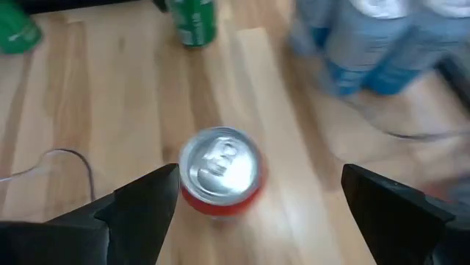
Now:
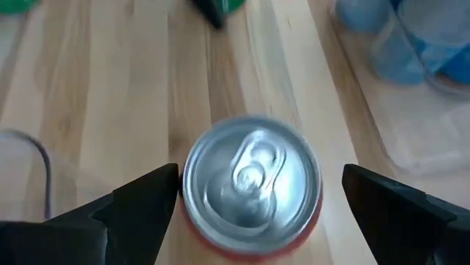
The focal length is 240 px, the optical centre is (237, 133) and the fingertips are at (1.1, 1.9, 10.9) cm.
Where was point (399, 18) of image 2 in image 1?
[325, 52]
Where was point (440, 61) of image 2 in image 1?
[358, 79]
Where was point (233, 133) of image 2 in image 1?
[207, 138]
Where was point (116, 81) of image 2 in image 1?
[113, 105]
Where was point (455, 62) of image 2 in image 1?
[372, 78]
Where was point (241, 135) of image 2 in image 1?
[211, 140]
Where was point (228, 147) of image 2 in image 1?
[203, 148]
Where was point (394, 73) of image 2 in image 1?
[330, 88]
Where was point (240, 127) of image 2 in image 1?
[211, 134]
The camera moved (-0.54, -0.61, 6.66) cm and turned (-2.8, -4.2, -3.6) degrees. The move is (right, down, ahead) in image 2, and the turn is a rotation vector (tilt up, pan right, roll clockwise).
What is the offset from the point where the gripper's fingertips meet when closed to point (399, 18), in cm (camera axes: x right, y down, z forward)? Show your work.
In image 1: (325, 52)
Lens distortion: small
Without the rotation = (325, 52) rotated by (2.8, 4.2, 3.6) degrees = (353, 42)
Disparity in x = 353 - 399 = -46 px
Pixels from centre = 353 - 237 = 116 px
Depth = (focal length * move right - pixels from centre * move ahead) / disparity = (240 * (-0.54) - 116 * 6.66) / (-46) = (-129.6 - 772.56) / (-46) = -902.16 / (-46) = 19.6 cm
Right of the camera: about 13.4 cm
Down from the camera: about -9.6 cm
From the fingertips = (right, down, depth) - fingertips = (13.4, -9.6, 19.6) - (1.1, 1.9, 10.9) = (12.3, -11.5, 8.7) cm
Is that point where the fingertips would close? no
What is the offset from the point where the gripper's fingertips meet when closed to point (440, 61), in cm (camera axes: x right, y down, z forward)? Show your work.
In image 1: (358, 79)
Lens distortion: small
Without the rotation = (358, 79) rotated by (2.8, 4.2, 3.6) degrees = (386, 73)
Disparity in x = 386 - 440 = -54 px
Pixels from centre = 386 - 237 = 149 px
Depth = (focal length * move right - pixels from centre * move ahead) / disparity = (240 * (-0.54) - 149 * 6.66) / (-54) = (-129.6 - 992.34) / (-54) = -1121.94 / (-54) = 20.8 cm
Right of the camera: about 17.9 cm
Down from the camera: about -6.3 cm
From the fingertips = (right, down, depth) - fingertips = (17.9, -6.3, 20.8) - (1.1, 1.9, 10.9) = (16.8, -8.2, 9.9) cm
Is that point where the fingertips would close? no
